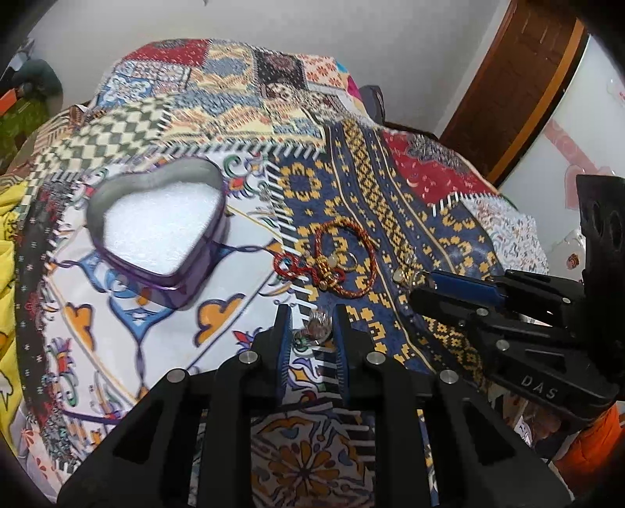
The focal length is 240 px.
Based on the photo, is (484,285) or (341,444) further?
(484,285)

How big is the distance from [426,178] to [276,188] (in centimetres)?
17.3

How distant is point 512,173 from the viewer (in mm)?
819

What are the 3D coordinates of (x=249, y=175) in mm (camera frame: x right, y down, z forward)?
(-56, -67, 197)

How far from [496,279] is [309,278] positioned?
13.2 centimetres

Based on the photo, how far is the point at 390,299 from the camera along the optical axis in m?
0.166

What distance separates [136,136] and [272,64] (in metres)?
0.520

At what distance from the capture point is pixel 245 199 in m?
0.186

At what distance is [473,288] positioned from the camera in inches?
5.12

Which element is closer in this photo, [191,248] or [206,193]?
[191,248]

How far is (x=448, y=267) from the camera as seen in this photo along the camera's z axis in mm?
183

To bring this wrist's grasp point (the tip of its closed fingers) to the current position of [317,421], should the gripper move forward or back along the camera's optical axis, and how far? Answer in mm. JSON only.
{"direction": "back", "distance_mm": 34}

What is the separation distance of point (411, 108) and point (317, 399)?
211.4 cm

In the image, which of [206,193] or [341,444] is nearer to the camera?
[341,444]

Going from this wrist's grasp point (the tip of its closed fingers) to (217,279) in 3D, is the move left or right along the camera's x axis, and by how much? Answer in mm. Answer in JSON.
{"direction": "left", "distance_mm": 59}

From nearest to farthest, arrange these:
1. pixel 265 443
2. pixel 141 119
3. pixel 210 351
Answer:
1. pixel 265 443
2. pixel 210 351
3. pixel 141 119

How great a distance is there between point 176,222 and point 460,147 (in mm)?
2184

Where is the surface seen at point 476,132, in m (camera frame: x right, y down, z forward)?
(1.325, -0.970, 1.430)

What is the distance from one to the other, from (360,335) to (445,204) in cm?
18.8

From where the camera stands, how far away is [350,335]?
0.093 m

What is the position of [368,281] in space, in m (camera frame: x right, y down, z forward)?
(0.040, 0.022, 0.169)

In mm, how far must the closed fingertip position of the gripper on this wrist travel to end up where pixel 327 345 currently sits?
21

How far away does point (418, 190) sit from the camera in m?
0.245

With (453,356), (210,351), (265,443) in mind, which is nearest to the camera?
(265,443)

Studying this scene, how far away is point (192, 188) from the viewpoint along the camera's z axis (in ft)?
0.475

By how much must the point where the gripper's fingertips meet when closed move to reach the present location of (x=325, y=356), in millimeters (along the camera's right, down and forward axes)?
(7, 24, -4)

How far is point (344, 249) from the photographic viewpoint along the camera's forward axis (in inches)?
7.15
